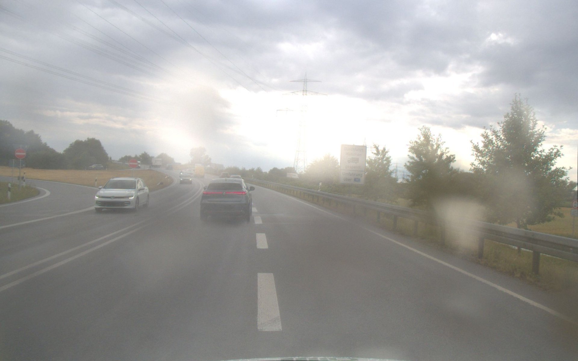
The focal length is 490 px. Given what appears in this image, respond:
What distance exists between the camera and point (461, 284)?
7293 mm

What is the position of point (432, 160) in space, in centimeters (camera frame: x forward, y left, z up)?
(2721, -778, 89)

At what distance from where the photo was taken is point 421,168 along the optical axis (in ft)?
92.6

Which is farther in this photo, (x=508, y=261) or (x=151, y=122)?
(x=151, y=122)

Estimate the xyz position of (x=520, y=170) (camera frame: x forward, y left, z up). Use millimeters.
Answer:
(17531, -8169, 237)

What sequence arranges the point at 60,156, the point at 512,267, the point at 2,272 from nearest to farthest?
the point at 2,272 < the point at 512,267 < the point at 60,156

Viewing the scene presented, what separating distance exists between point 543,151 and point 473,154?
2507 millimetres

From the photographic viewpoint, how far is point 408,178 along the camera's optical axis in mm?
29074

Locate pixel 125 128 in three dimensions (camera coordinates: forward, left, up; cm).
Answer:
(4142, 1438, 399)

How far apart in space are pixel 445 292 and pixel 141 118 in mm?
38546

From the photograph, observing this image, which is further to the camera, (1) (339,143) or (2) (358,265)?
(1) (339,143)

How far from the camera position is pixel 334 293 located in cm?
670

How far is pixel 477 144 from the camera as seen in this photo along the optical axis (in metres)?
18.9

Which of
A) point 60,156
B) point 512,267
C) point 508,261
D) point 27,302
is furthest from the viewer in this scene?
point 60,156

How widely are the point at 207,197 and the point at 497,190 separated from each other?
10.3 metres

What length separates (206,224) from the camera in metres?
16.0

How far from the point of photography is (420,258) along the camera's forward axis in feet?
32.0

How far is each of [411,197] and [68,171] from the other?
2733 cm

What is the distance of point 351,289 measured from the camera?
689cm

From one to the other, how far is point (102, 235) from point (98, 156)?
97.4ft

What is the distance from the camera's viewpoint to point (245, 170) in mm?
16197

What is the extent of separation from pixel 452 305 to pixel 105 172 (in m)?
39.3
